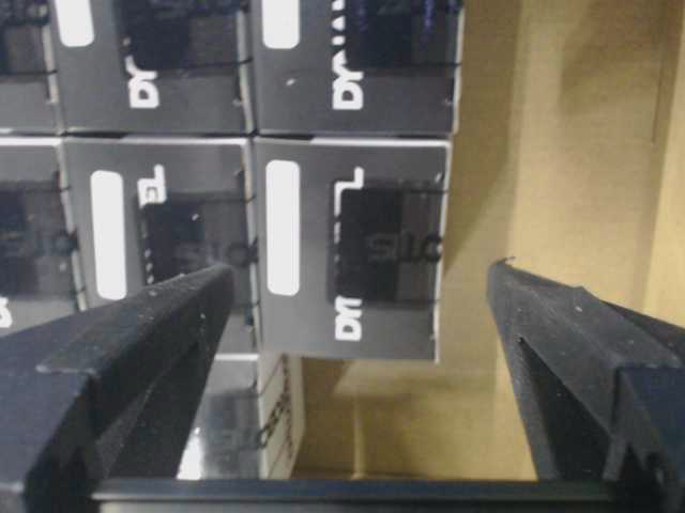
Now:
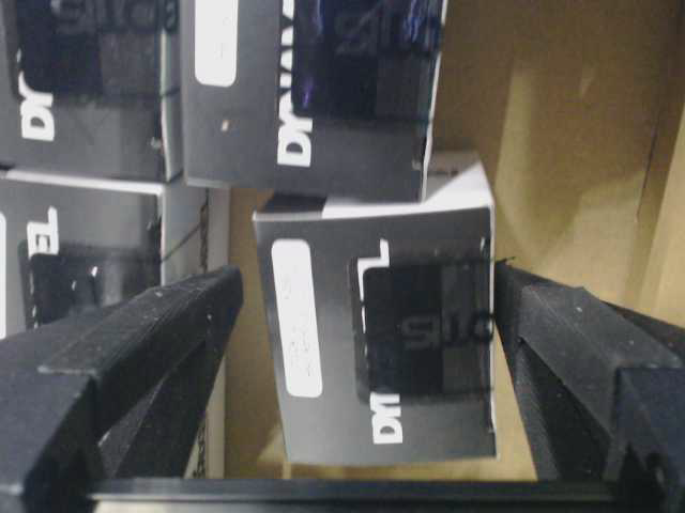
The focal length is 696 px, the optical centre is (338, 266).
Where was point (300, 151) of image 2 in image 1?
[351, 97]
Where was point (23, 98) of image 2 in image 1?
[131, 76]
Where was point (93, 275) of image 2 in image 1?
[194, 217]
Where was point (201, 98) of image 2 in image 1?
[270, 61]
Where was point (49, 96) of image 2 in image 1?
[152, 72]
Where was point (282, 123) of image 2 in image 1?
[336, 75]
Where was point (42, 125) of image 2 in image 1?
[147, 96]
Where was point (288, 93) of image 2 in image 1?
[341, 50]
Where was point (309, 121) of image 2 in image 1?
[360, 72]
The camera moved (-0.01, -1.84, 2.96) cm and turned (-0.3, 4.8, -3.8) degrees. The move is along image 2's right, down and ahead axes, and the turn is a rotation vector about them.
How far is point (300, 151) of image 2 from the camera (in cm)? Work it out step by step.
Same point in image 1: (351, 97)
Lens distortion: small
Corrected for the turn = (351, 97) rotated by (0.3, -4.8, 3.8) degrees = (304, 92)
Disparity in y = 92 - 151 = -59 px
Pixels from centre = 92 - 266 = -174 px
Depth = (focal length * move down - pixels from centre * move ahead) / disparity = (696 * (-1.84) - (-174) * 2.96) / (-59) = (-1280.64 - (-515.04)) / (-59) = -765.6 / (-59) = 13.0 cm
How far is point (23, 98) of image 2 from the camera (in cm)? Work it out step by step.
Same point in image 1: (131, 76)
Lens distortion: small
Corrected for the turn = (131, 76) rotated by (0.3, -4.8, 3.8) degrees = (79, 51)
Disparity in x = 79 - 23 = 56 px
Pixels from centre = 79 - 338 = -259 px
Depth = (focal length * move right - pixels from centre * move ahead) / disparity = (696 * (-0.01) - (-259) * 2.96) / 56 = (-6.96 - (-766.64)) / 56 = 759.68 / 56 = 13.6 cm
